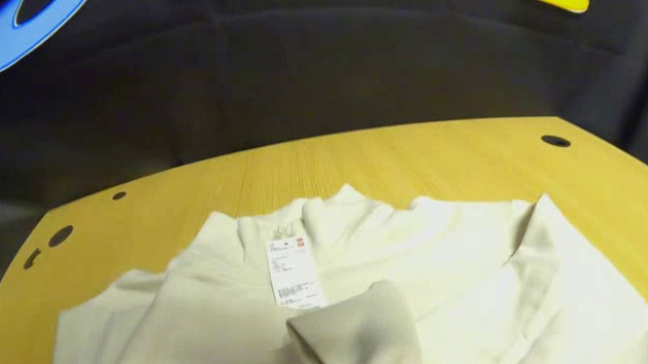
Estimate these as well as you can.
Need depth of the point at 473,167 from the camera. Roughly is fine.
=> 384 mm
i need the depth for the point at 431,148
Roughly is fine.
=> 452 mm
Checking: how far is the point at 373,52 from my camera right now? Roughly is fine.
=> 454 mm
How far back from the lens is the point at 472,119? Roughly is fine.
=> 565 mm
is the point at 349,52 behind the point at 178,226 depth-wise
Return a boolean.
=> true
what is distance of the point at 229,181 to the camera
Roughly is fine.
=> 436 mm
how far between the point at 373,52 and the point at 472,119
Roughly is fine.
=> 246 mm
